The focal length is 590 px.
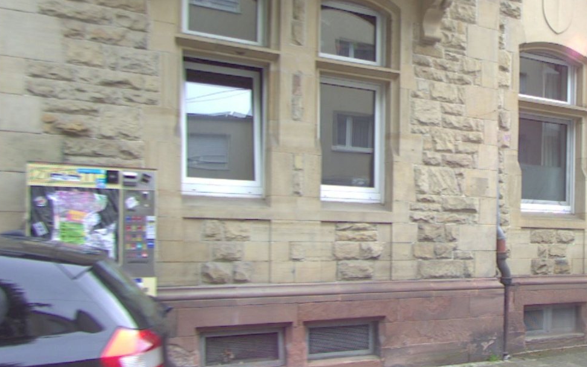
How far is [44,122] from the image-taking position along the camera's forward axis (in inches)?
205

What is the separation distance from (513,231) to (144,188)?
435cm

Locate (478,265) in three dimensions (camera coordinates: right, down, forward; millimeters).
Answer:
(2094, 892, 6499)

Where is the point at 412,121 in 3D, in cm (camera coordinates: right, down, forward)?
(128, -64, 635)

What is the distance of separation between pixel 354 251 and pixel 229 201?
132cm

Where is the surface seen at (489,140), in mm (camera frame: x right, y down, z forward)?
(2244, -485, 6621)

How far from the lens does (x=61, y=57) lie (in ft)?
17.4

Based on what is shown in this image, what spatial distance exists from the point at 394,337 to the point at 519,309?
6.82 ft

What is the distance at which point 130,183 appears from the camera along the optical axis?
5072 mm

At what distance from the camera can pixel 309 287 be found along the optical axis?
19.0 ft

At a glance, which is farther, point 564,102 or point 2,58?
point 564,102

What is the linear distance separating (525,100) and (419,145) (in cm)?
191

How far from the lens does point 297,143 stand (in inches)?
233

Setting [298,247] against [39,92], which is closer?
[39,92]

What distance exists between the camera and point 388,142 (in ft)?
20.7

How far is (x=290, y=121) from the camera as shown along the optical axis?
19.3 ft

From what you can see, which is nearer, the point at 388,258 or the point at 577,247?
the point at 388,258

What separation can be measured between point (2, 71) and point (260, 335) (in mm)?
2955

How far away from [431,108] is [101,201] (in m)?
3.40

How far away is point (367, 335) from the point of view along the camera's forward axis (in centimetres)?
606

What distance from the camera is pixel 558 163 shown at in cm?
788

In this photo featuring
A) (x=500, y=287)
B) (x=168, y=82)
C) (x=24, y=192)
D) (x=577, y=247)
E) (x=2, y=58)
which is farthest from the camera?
(x=577, y=247)

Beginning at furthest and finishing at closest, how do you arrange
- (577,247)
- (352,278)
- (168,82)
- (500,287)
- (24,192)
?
(577,247) > (500,287) > (352,278) > (168,82) > (24,192)
